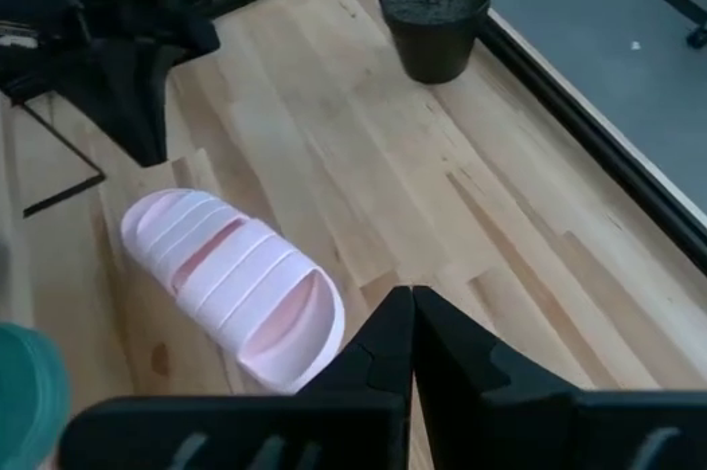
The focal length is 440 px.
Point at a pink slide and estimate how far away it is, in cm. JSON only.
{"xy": [245, 282], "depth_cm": 34.0}
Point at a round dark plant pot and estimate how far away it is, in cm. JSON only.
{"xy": [433, 20], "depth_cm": 45.6}
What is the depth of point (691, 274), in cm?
39.3
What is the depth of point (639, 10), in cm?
181.9
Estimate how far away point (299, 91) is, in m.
0.560
